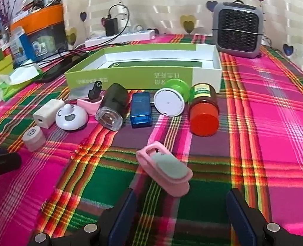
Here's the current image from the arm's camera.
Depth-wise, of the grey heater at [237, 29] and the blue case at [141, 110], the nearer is the blue case.
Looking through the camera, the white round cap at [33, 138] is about 0.173 m away.
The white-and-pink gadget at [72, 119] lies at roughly 0.192 m from the camera.
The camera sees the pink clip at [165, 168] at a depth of 0.117 m.
